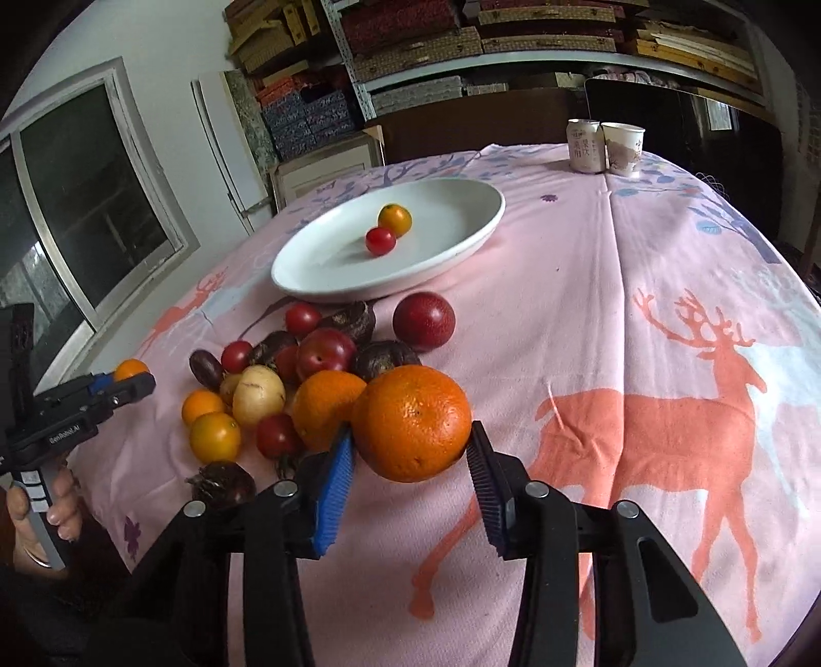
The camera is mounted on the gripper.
object width the dark fruit at pixel (423, 316) - 4 cm
more distant of the dark fruit at pixel (423, 316) / the plate - The plate
depth of the paper cup at pixel (625, 140) - 31 cm
